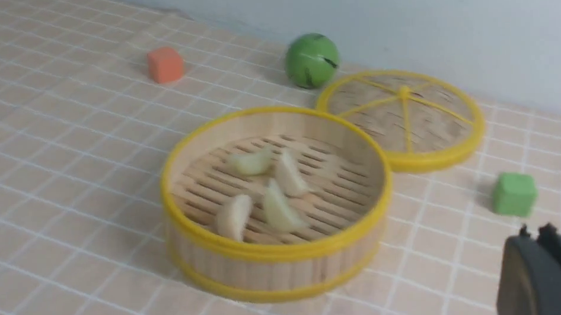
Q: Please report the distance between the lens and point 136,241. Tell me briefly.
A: 0.538 meters, roughly.
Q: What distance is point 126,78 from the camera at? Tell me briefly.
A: About 0.785 meters.
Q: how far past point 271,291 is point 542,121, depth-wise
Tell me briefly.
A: 0.235 meters more distance.
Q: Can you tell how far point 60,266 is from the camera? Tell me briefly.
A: Approximately 0.516 meters.
